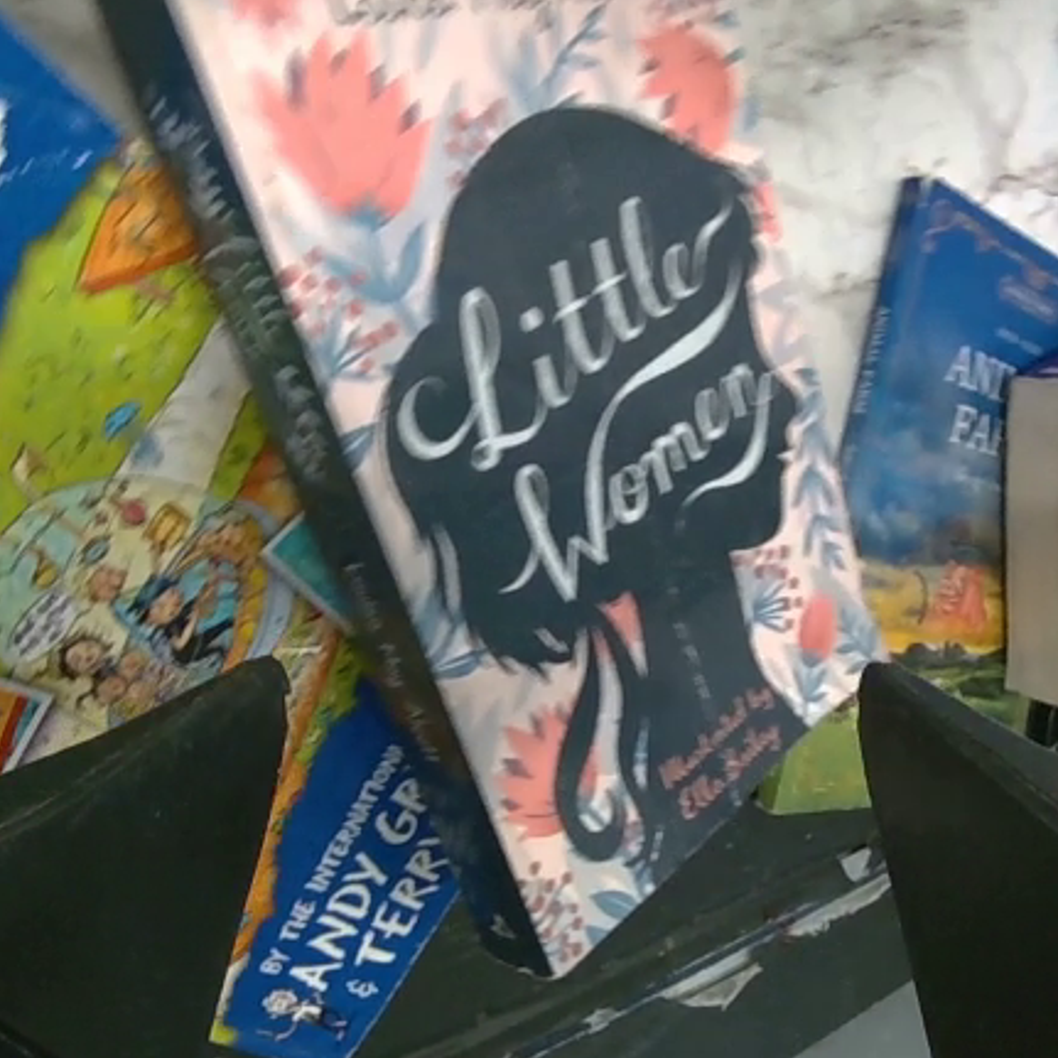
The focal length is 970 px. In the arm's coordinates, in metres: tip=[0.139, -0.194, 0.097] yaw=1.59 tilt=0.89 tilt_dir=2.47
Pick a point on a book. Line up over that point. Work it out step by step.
Book: at (477, 187)
Going straight down, the gripper lands at: (468, 634)
Gap right in the image ≈ 0.012 m
Gap up in the image ≈ 0.079 m
Image right, in the arm's axes = (cos(yaw), sin(yaw)) = (cos(1.59), sin(1.59)) = (-0.019, 1.000)
Image up, in the arm's axes = (-sin(yaw), cos(yaw)) = (-1.000, -0.019)
Move = gap right * image right + gap up * image up = 0.012 * (-0.019, 1.000) + 0.079 * (-1.000, -0.019) = (-0.079, 0.010) m
Target = tip + move = (0.139, -0.194) + (-0.079, 0.010) = (0.060, -0.184) m
Distance to move = sqrt((-0.079)^2 + 0.010^2) = 0.080 m
Already lined up (within 0.02 m)? 0.080 >= 0.02, so no
